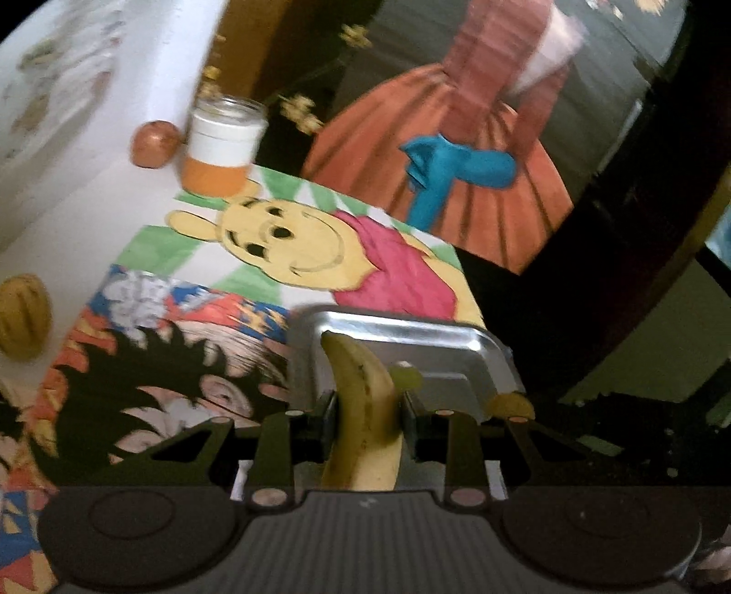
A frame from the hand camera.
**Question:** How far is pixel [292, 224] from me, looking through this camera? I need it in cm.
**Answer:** about 36.1 centimeters

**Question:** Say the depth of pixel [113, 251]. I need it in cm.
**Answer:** about 22.3 centimeters

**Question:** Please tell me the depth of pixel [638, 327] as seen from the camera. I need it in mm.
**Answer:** about 579 millimeters

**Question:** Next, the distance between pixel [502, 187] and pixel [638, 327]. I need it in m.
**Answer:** about 0.444 meters

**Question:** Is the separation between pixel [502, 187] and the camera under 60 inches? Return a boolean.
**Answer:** true

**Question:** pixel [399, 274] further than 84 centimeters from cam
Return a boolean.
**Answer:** false

